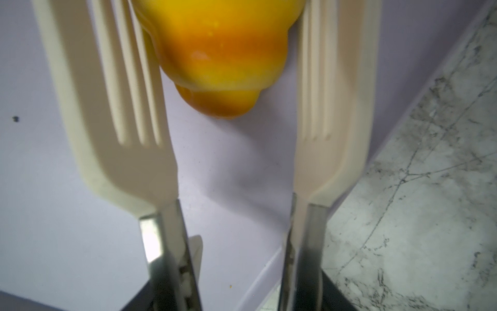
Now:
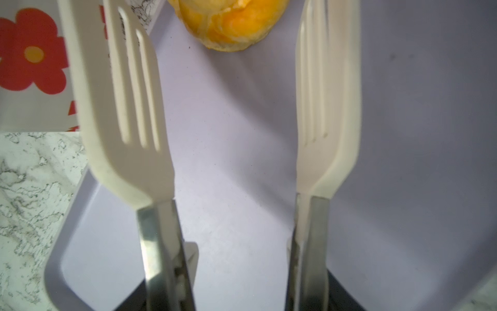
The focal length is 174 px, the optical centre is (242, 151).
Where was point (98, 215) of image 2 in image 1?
out of view
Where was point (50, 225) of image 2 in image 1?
out of view
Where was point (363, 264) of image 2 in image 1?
[277, 149]
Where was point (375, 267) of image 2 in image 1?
[289, 150]
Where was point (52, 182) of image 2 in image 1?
out of view
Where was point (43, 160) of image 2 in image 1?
out of view
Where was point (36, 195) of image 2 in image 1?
out of view
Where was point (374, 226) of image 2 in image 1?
[286, 100]
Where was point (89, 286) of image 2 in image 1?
out of view
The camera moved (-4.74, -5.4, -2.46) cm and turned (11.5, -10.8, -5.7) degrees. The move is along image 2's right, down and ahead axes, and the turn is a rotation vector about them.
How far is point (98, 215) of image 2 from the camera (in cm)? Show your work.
Match in image 1: out of view, so can't triangulate
Depth by eye ≈ 16.1 cm
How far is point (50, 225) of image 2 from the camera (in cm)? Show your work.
Match in image 1: out of view, so can't triangulate
Depth by eye ≈ 17.5 cm
